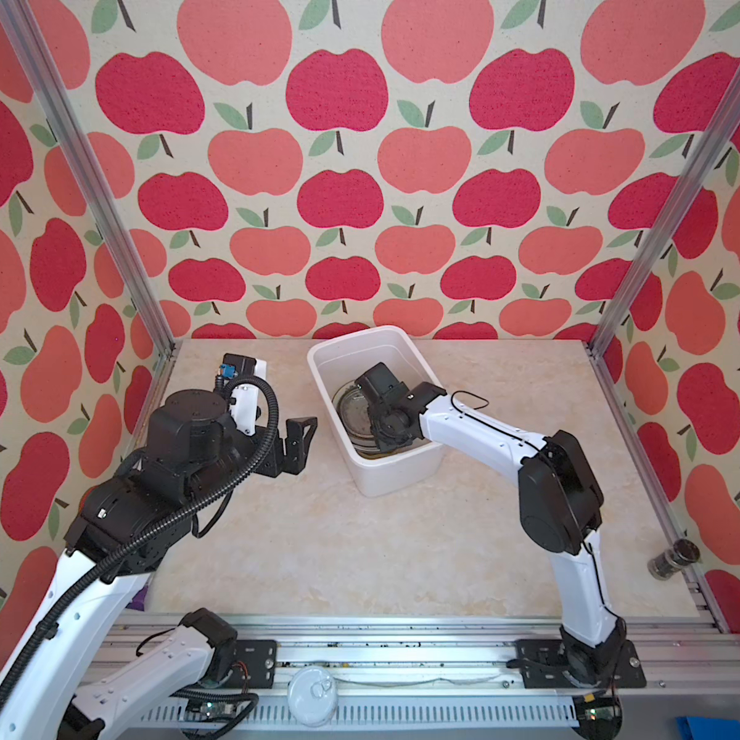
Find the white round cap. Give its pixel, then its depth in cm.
(312, 690), 68.2 cm
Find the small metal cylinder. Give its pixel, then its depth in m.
(663, 565), 0.827 m
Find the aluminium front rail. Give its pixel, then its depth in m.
(437, 673), 0.751 m
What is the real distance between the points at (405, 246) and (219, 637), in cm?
85.6
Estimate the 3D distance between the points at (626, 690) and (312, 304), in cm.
100.1
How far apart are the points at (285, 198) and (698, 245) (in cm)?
84.5
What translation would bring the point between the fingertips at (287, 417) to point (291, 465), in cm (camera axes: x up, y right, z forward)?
-5.3, 1.8, -8.2
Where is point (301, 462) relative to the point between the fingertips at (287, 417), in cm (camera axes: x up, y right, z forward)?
-4.9, 3.1, -8.5
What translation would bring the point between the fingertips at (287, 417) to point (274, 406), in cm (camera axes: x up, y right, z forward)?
2.4, 1.9, -19.4
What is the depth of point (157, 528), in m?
0.400
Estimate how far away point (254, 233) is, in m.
1.023
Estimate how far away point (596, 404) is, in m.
1.113
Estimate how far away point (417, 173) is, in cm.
93.5
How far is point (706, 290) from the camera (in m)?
0.879
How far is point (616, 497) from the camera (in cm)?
95.4
